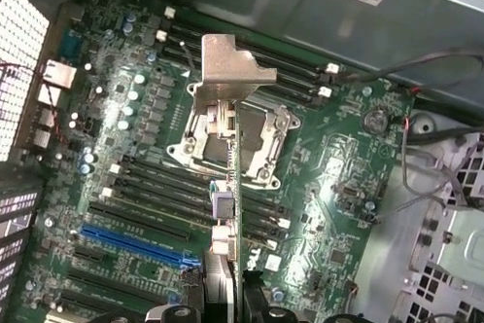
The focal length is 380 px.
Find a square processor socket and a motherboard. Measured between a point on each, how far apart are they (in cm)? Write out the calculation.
Square processor socket: at (266, 121), depth ≈ 32.7 cm
Motherboard: at (130, 163), depth ≈ 32.1 cm
Difference across the image ≈ 12.1 cm
Depth difference = 32.7 - 32.1 = 0.6 cm
Total distance = √(difference across the image² + depth difference²) = √(12.1² + 0.6²) = 12.1 cm
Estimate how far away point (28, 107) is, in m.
0.29
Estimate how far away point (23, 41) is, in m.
0.26
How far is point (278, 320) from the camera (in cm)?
10.6
